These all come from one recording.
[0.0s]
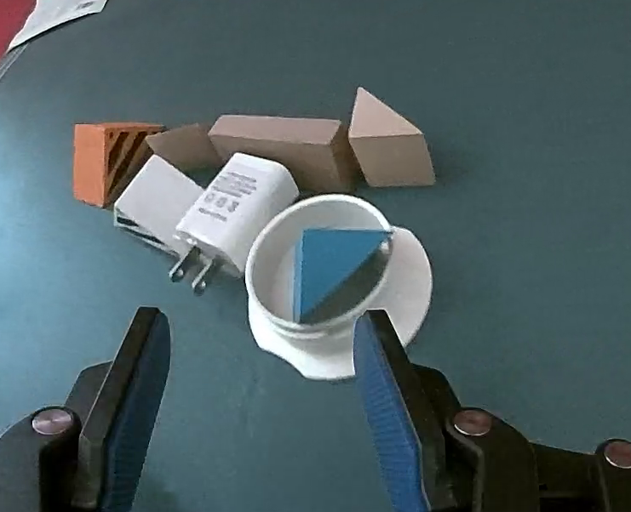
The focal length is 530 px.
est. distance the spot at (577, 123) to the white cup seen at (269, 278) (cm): 13
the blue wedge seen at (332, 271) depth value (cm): 15
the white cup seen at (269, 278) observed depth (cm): 17
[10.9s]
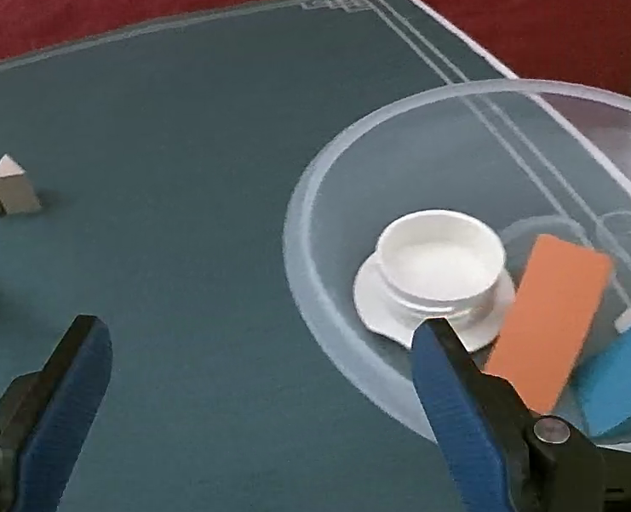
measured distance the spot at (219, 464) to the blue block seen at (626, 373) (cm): 14
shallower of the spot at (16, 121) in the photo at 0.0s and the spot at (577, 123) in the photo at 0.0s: spot at (577, 123) in the photo at 0.0s
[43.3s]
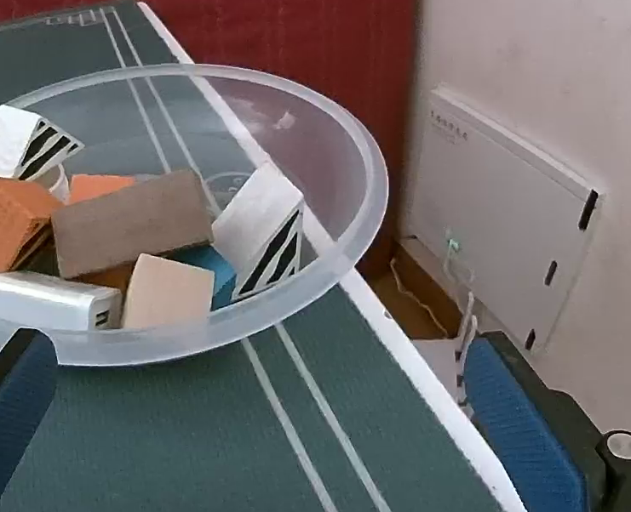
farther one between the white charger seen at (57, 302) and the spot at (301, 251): spot at (301, 251)
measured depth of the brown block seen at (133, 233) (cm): 18
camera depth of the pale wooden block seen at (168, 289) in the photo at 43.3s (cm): 17
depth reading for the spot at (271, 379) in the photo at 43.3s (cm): 18
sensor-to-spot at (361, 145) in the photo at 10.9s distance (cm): 24
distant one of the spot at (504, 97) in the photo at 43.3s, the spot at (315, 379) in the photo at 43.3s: spot at (504, 97) in the photo at 43.3s
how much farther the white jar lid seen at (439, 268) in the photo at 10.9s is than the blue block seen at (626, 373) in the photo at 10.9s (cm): 4
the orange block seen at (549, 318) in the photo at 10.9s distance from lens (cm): 16
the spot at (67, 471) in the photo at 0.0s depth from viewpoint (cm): 7
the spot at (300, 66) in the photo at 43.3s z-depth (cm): 82
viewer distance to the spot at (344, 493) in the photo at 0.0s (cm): 14
